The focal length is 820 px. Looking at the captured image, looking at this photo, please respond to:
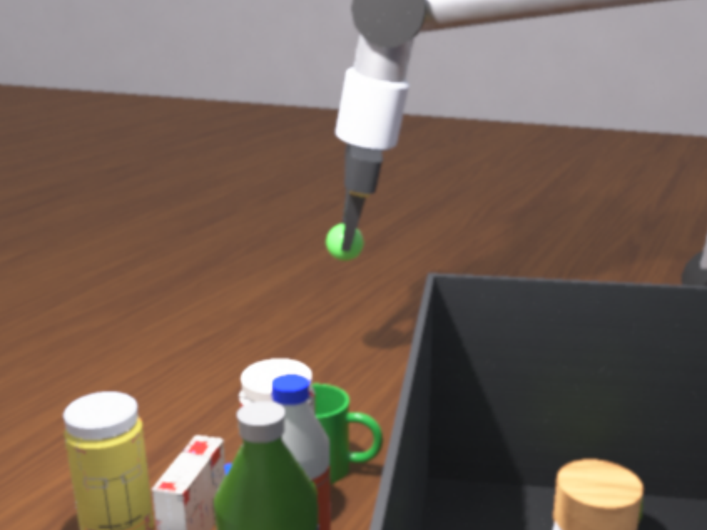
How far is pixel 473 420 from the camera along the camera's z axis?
788mm

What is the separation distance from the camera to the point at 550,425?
0.776 meters

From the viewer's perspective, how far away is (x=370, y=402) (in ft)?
3.196

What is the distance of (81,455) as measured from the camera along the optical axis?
2.240ft

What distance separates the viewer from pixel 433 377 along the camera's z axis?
779 mm

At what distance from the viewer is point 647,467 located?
30.49 inches

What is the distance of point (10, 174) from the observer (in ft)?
6.967

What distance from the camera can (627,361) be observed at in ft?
2.438
